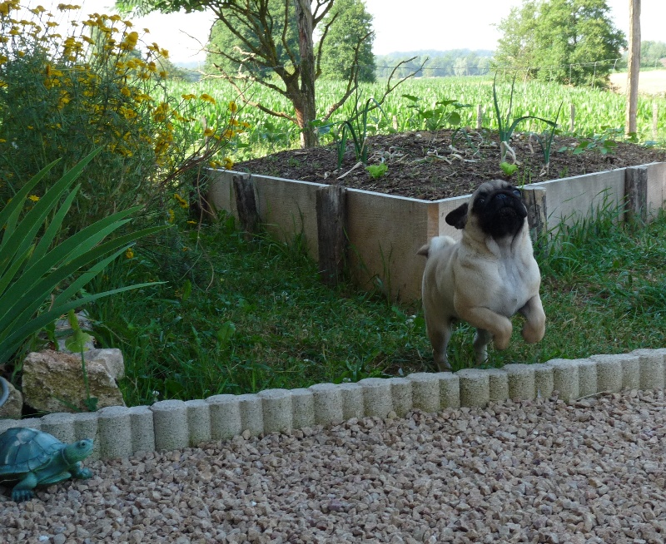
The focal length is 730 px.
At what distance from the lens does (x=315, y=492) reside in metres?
2.94

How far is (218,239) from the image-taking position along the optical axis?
675 cm

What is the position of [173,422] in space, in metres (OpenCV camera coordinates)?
(-0.72, 0.68, 3.32)

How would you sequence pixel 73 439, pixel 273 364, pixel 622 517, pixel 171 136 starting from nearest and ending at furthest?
pixel 622 517
pixel 73 439
pixel 273 364
pixel 171 136

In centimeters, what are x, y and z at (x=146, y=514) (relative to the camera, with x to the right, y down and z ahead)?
(-70, 92, 277)

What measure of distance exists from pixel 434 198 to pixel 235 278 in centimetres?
166

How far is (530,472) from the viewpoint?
10.1 feet

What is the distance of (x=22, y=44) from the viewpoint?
4457 millimetres

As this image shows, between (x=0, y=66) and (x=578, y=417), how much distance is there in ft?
12.7

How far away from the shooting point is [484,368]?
3871 millimetres

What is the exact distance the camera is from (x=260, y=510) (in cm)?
277

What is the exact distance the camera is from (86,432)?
323cm

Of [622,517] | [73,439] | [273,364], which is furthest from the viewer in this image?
[273,364]

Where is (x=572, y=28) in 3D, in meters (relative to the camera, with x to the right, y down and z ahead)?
(17.53, -17.83, 53.56)

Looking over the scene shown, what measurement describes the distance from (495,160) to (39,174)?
4582mm

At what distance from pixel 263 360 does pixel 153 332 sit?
2.34 feet

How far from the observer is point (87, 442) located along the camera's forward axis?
2.90 metres

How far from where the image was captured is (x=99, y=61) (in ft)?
15.2

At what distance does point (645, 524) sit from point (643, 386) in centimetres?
146

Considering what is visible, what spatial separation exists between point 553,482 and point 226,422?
146cm

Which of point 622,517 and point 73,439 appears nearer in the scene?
point 622,517

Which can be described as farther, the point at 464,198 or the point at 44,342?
the point at 464,198

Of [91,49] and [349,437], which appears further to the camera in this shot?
[91,49]
